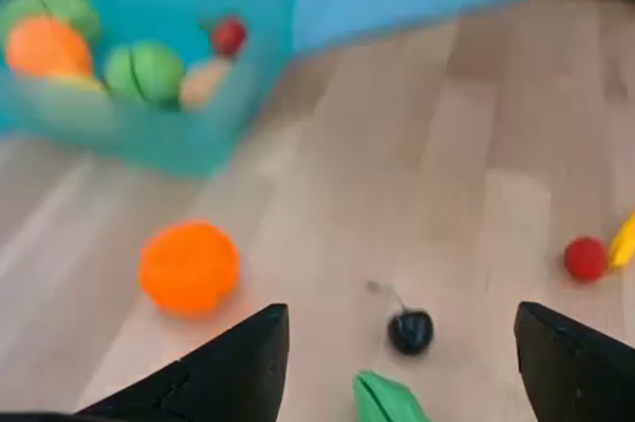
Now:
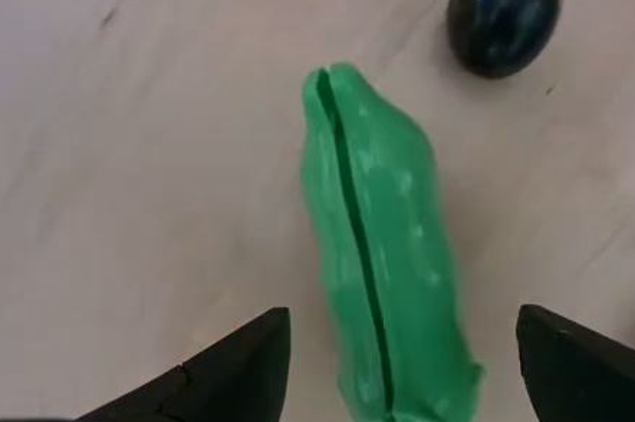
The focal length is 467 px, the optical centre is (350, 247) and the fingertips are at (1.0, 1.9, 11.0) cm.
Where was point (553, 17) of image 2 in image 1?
[432, 327]
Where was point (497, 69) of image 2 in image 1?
[418, 351]
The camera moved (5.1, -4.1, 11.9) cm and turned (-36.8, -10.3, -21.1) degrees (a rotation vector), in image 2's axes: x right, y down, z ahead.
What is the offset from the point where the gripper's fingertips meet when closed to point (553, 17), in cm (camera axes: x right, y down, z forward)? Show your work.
Match in image 1: (432, 327)
Lens distortion: too large to triangulate
Depth by eye ≈ 9.8 cm
Right of the camera = (x - centre x) × depth / focal length = (553 - 350) × 9.8 / 467 = 4.3 cm
Down from the camera = (y - centre y) × depth / focal length = (17 - 247) × 9.8 / 467 = -4.8 cm
Offset = (right, down, depth) - fingertips = (4.3, -4.8, 9.8) - (1.0, 1.9, 11.0) = (3.3, -6.7, -1.2) cm
Would closing now pinch that exact spot? no
